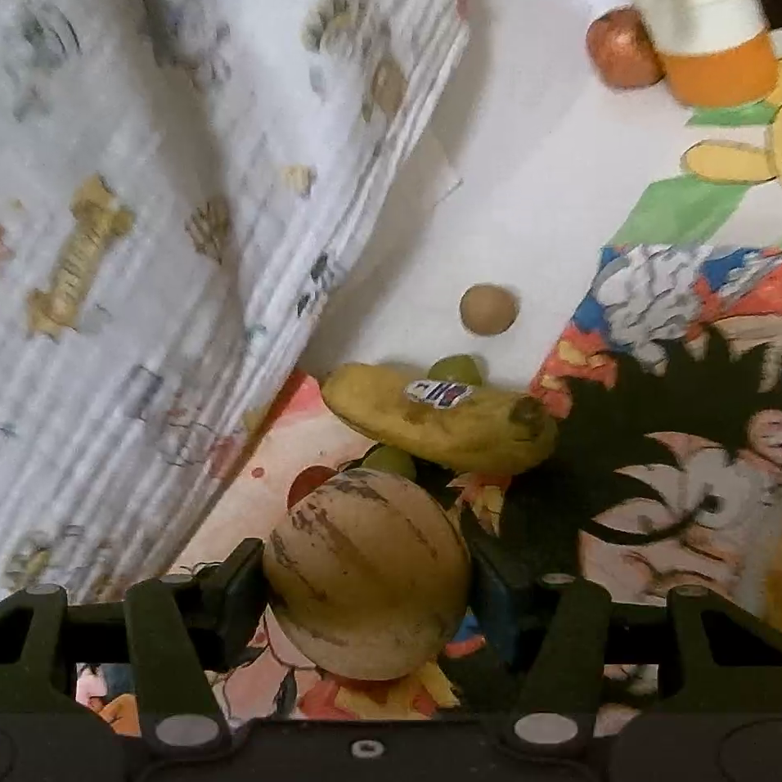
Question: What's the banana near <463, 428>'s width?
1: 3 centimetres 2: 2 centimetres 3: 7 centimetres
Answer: 1

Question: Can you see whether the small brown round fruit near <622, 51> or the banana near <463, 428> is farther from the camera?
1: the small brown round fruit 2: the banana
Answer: 1

